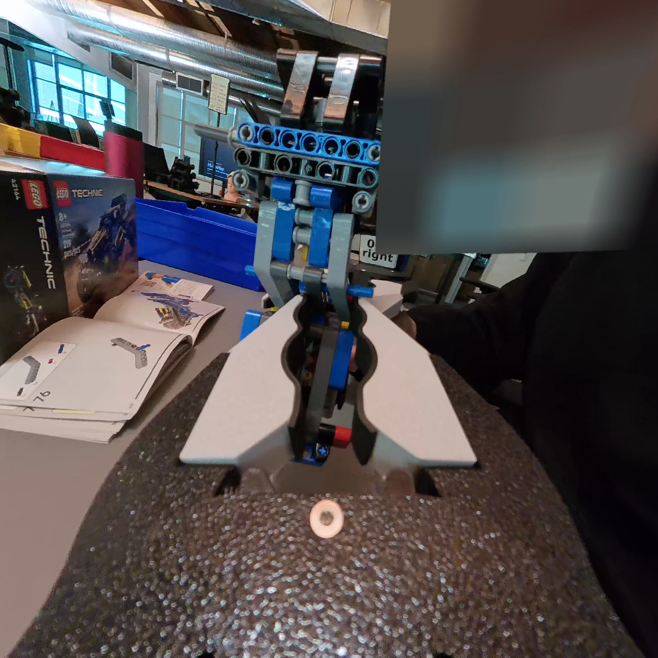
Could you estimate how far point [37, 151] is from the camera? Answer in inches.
55.0 in or so.
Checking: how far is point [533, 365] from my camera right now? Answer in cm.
It's 28.0 cm away.
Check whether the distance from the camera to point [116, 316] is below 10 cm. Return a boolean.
False
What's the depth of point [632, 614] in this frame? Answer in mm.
Roughly 164 mm from the viewpoint.
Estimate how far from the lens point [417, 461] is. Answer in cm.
I'd say 6.3 cm.
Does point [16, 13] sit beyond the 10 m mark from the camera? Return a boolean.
False
